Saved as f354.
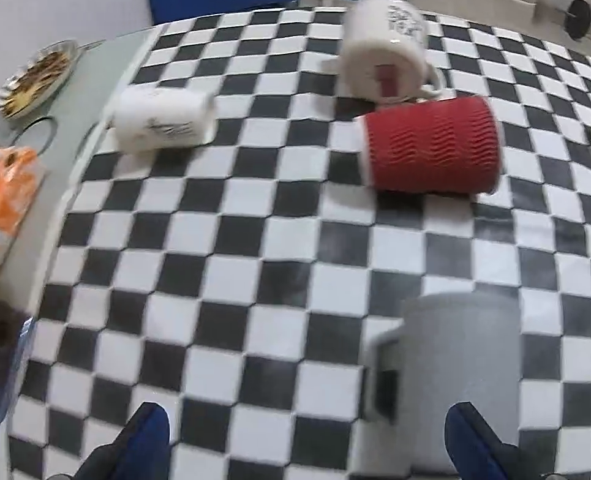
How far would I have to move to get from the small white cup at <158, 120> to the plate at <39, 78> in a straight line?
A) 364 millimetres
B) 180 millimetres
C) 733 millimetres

A

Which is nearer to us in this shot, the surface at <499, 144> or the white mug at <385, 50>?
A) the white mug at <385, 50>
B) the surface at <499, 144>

B

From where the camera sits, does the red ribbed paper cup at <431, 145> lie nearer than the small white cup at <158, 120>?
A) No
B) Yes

B

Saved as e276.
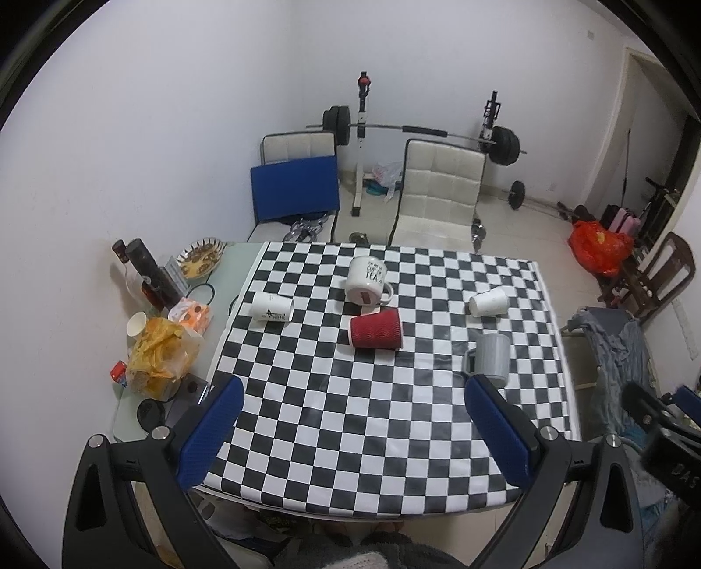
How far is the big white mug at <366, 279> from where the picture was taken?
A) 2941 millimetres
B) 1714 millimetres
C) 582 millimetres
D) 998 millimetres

C

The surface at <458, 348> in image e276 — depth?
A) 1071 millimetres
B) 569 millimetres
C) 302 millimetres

B

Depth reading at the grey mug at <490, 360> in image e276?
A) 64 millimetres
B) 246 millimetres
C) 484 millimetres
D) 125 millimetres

C

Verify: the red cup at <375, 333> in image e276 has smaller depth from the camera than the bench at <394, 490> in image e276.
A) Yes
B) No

B

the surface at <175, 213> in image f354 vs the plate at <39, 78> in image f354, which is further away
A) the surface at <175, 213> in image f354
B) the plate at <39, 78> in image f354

B

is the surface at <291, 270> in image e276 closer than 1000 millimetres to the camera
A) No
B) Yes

B

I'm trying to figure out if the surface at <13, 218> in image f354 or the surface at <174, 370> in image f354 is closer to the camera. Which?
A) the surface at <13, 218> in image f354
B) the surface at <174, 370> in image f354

B

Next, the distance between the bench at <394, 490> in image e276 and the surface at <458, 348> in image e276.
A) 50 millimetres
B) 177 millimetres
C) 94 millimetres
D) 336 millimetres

D

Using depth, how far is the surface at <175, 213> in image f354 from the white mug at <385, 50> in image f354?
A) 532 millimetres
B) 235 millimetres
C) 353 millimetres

B

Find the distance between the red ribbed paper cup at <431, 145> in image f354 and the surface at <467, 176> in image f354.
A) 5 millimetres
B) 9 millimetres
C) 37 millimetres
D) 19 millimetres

C

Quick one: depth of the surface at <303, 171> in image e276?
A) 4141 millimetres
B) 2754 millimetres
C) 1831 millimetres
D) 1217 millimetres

D

